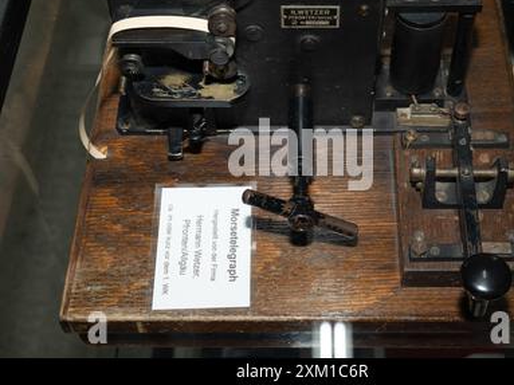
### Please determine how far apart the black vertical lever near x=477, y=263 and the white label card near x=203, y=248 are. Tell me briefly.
Around 190mm.

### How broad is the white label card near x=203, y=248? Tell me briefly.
Approximately 62mm.

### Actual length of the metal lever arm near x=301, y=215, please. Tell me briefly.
Somewhere around 76mm.

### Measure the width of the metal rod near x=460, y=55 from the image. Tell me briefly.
Close to 11mm.

